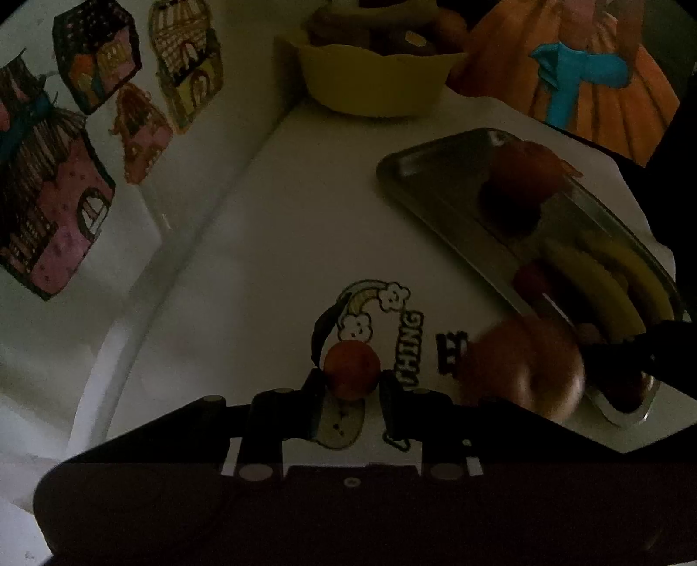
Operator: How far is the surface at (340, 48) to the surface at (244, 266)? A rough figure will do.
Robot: 22 cm
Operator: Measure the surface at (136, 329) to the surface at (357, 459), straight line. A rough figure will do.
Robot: 16 cm
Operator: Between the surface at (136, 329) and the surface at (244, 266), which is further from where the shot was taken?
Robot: the surface at (244, 266)
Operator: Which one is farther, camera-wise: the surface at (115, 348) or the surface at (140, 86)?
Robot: the surface at (115, 348)
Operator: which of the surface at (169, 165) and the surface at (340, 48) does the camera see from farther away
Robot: the surface at (340, 48)
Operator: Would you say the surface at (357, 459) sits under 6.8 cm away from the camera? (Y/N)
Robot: N
